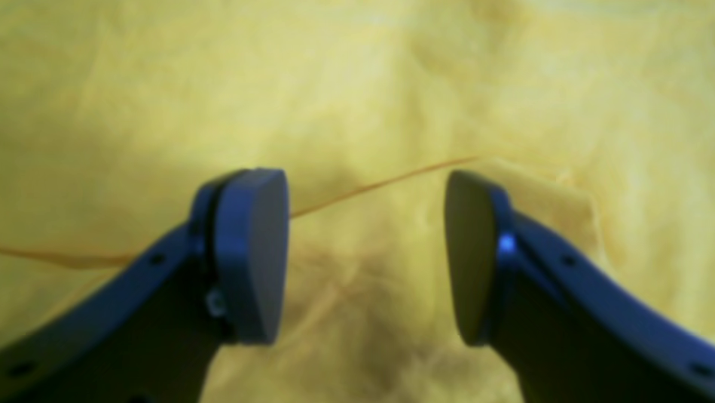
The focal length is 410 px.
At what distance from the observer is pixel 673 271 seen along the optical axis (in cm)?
15.9

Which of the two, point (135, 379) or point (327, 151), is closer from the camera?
point (135, 379)

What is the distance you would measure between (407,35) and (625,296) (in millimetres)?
144

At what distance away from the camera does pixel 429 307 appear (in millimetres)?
158

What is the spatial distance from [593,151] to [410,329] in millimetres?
104

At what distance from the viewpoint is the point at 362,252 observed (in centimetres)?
16.4

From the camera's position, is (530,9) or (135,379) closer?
(135,379)

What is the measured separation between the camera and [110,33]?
0.603 ft

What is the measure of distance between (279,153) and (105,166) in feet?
0.243

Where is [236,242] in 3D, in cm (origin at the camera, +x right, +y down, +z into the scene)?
(-2.4, 0.8, 8.1)

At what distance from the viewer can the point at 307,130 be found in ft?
0.571

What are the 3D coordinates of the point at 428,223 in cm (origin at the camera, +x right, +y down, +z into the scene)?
(2.8, 0.9, 16.4)

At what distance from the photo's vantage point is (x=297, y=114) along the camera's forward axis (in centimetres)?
17.5

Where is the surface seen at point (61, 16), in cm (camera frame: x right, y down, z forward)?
(-13.0, -8.1, 18.6)

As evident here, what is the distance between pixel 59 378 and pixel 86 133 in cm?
15.6

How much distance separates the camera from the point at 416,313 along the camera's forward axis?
0.519 ft

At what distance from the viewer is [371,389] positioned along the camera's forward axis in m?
0.153

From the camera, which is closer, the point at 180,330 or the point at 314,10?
the point at 180,330

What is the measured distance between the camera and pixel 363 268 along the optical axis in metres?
0.163

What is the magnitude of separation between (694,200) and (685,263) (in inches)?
1.03

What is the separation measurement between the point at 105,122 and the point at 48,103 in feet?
0.089
